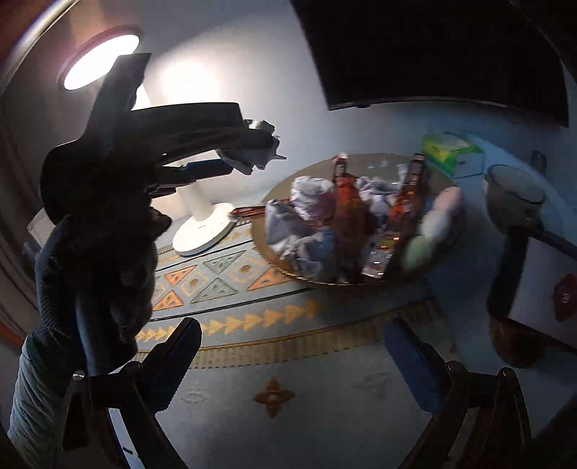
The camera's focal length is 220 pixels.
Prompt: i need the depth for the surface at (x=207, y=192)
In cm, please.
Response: 52.0 cm.

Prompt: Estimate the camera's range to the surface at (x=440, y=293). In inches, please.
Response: 8.4 in.

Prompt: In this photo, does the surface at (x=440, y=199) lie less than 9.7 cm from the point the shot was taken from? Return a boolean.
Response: False

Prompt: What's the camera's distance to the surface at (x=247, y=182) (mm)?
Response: 512 mm.

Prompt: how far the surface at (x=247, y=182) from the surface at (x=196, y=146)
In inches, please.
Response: 16.4 in.

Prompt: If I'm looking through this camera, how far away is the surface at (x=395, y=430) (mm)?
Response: 135 mm.

